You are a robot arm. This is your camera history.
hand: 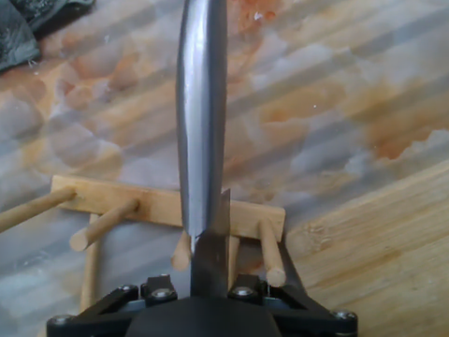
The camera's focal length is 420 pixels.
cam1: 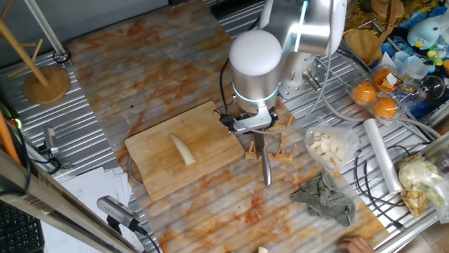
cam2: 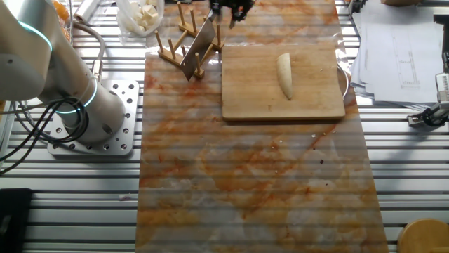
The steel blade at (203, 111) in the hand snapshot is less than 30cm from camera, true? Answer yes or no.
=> Yes.
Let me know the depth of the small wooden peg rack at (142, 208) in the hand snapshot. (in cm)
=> ~28.3cm.
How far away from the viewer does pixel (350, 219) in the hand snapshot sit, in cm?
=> ~27.6cm.
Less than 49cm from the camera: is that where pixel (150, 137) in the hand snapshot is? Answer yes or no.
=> Yes.
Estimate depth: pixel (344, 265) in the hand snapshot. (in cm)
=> ~27.8cm.
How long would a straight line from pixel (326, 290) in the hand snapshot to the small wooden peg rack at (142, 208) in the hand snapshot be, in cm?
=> ~13.3cm.
